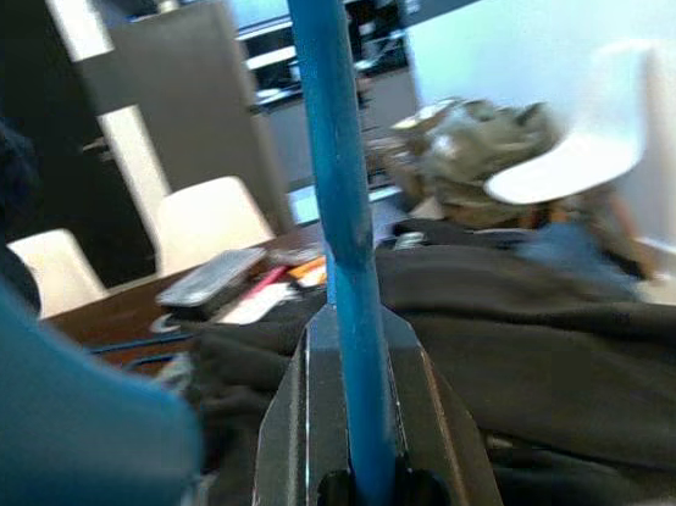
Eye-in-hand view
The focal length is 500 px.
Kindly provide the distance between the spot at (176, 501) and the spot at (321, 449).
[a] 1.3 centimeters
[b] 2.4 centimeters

[b]

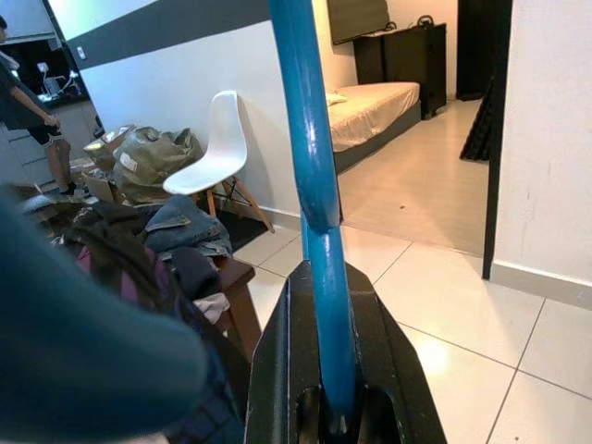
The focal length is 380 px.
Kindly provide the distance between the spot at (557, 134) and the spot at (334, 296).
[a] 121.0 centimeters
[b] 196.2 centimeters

[a]

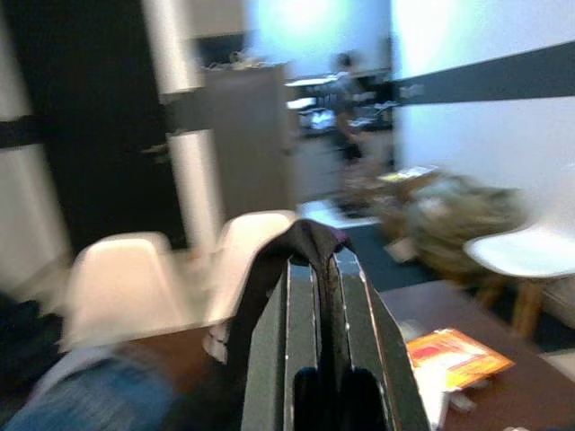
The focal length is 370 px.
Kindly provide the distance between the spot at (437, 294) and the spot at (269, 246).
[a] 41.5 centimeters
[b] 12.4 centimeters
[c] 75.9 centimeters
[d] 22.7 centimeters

[c]

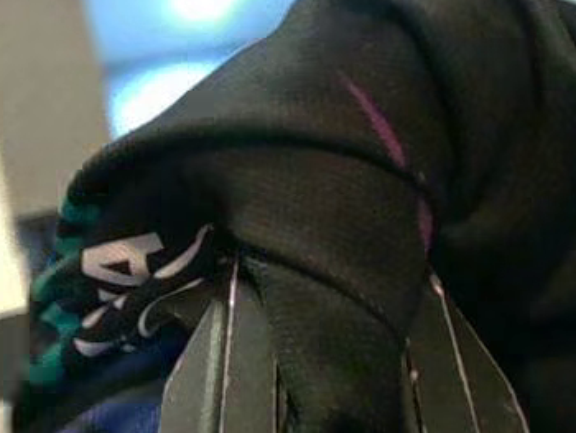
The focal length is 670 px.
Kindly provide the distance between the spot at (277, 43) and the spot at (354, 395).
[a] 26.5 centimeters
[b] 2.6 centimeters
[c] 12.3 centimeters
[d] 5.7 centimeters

[d]

